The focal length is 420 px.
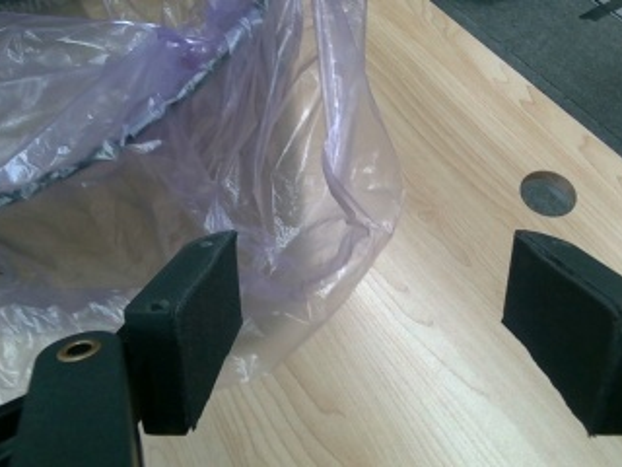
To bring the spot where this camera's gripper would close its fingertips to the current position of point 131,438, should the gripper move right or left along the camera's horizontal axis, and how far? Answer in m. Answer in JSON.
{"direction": "left", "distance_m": 0.037}

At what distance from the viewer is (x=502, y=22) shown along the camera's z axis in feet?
4.542

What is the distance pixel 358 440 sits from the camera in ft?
0.977

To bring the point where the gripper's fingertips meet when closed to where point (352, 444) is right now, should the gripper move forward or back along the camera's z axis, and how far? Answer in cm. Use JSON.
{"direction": "forward", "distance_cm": 18.5}

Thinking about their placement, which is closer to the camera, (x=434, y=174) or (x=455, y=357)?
(x=455, y=357)

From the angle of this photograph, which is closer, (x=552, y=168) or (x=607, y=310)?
(x=607, y=310)

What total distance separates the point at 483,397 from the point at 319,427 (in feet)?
0.396

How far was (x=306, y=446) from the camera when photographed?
300mm

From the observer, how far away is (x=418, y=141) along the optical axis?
0.409 metres

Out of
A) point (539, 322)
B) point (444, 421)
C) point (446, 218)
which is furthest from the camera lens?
point (446, 218)

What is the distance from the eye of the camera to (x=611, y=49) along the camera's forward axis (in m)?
1.285

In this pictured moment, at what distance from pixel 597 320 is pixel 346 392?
0.270 metres

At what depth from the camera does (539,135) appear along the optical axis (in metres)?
0.398

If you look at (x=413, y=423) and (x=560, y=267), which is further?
(x=413, y=423)

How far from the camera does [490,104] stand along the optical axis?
1.383 feet

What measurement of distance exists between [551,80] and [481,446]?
51.53 inches

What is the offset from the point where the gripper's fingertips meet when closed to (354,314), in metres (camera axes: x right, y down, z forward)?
(0.019, 0.059, 0.228)

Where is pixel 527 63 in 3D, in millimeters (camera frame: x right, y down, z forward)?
(691, -542, 1293)

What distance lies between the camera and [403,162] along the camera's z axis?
0.399 meters

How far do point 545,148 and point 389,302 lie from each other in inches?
8.57

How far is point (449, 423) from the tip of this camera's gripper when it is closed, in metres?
0.239

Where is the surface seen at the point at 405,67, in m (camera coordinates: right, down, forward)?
(0.104, -0.183, 0.457)

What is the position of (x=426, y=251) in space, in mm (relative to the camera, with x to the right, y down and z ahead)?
(99, 16, 355)

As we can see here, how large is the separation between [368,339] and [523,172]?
0.704 feet

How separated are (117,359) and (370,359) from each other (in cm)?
27.9

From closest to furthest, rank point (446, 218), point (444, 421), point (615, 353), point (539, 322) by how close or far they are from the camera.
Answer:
point (615, 353), point (539, 322), point (444, 421), point (446, 218)

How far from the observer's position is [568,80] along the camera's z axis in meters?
1.246
